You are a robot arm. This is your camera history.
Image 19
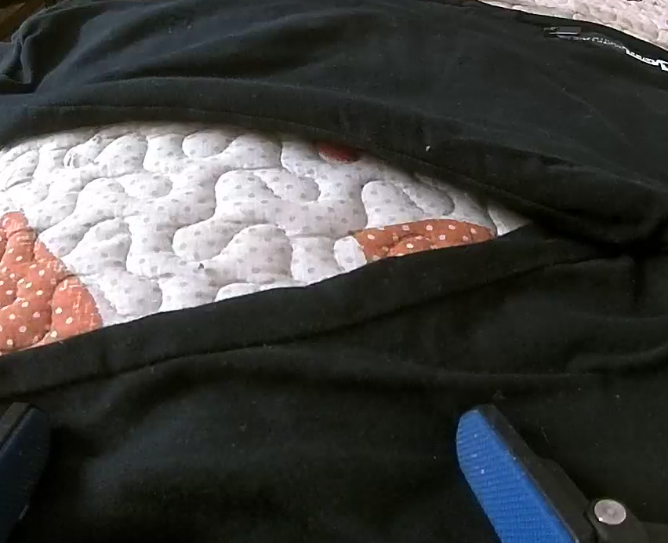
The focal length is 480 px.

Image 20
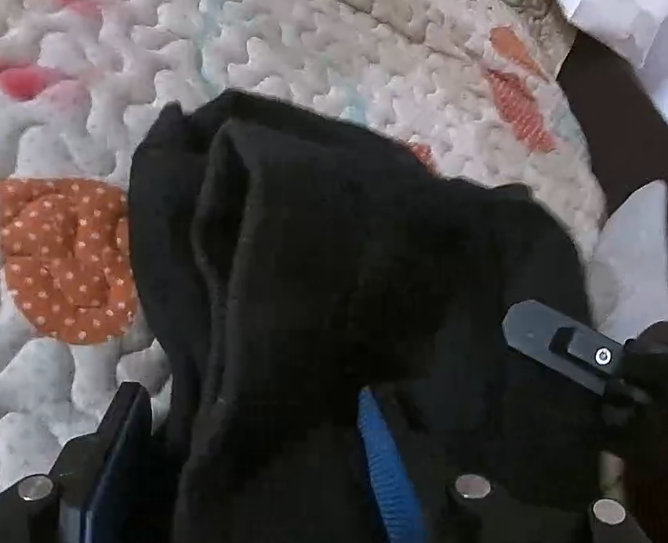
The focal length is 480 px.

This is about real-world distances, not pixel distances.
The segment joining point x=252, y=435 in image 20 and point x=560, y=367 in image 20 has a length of 4 in.
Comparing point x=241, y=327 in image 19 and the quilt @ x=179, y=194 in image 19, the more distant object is the quilt @ x=179, y=194 in image 19.
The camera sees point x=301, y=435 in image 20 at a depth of 4 in.
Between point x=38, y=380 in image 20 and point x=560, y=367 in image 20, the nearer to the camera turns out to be point x=38, y=380 in image 20.
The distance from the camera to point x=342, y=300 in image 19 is 5 in.
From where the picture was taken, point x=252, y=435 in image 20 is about 4 in away.
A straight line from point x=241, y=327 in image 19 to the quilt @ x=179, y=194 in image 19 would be 2 in long.
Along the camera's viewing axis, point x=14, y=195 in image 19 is 6 in out.
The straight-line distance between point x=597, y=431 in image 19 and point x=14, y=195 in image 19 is 8 in.
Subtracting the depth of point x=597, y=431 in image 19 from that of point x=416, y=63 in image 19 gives 4 in.
